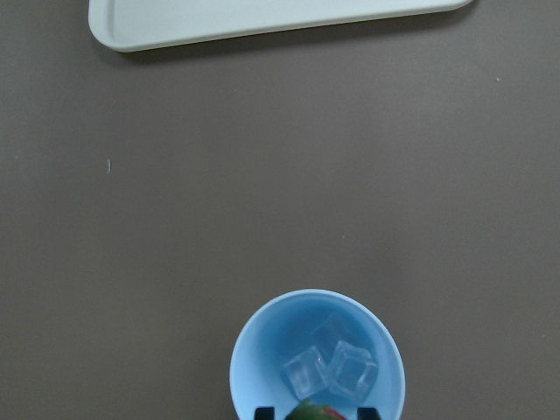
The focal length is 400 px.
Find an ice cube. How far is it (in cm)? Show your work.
Pixel: (331, 332)
Edges: (317, 347), (345, 325)
Apparent span = sqrt((345 - 317)^2 + (347 - 325)^2) = 36 px
Real span: about 2.2 cm
Distance = focal length * real span / apparent span = 400 * 2.2 / 36 = 24.4 cm
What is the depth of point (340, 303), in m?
0.203
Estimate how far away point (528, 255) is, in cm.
25.3
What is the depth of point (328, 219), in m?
0.276
